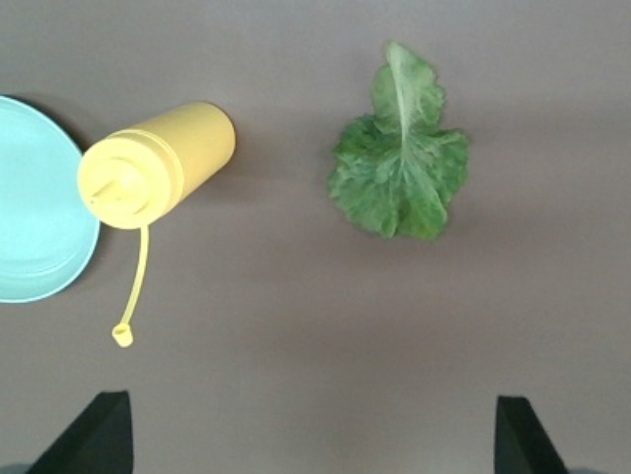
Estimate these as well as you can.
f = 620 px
Input: Would you need to subtract from the yellow squeeze bottle at (144,167)'s x-coordinate to reach the centre's x? Return JSON.
Output: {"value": "no"}
Input: If a tool sits on the left side of the lettuce leaf in the camera's view and pushes it sideways, will the lettuce leaf move away from the gripper? Return JSON.
Output: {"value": "yes"}
Input: With the picture turned half a revolution, where would the lettuce leaf lie relative to the gripper, left or right? Return JSON.
Output: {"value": "left"}
Input: From the wrist camera's view, if the gripper slides right, is it moving away from or toward the yellow squeeze bottle at (144,167)? Return JSON.
Output: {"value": "away from"}
